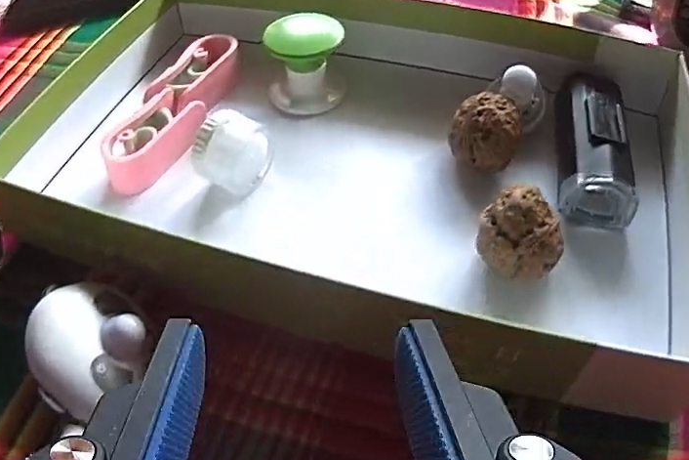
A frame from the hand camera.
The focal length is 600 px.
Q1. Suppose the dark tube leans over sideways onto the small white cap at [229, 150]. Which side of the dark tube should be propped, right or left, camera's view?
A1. Left.

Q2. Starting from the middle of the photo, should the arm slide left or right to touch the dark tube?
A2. Right.

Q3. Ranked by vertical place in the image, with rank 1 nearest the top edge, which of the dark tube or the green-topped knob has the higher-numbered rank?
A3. The dark tube.

